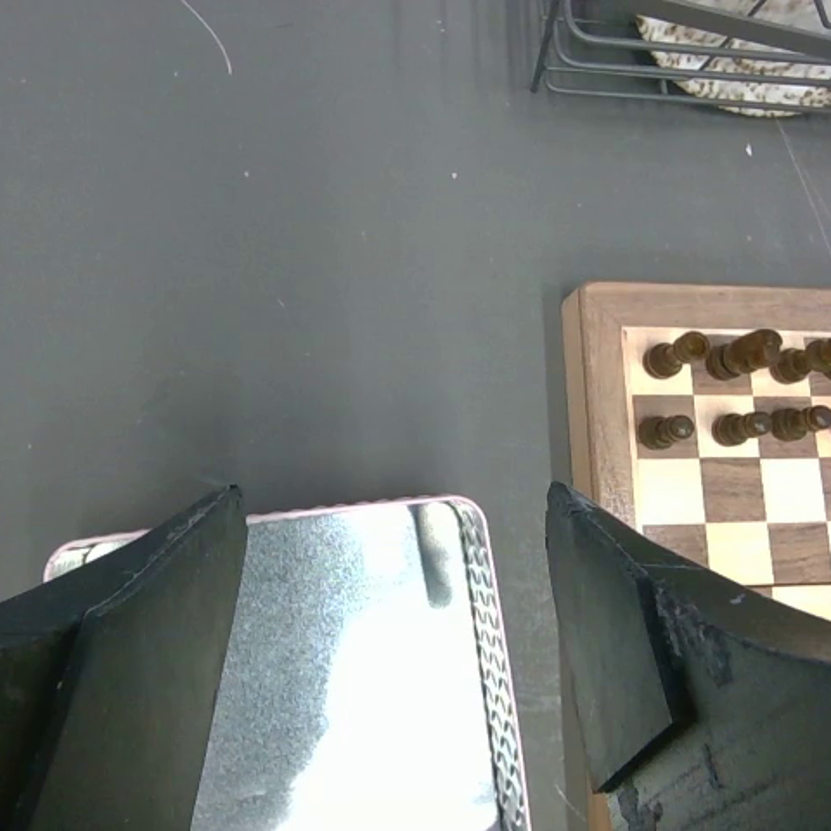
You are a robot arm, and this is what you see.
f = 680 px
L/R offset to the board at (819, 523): 20.0 centimeters right
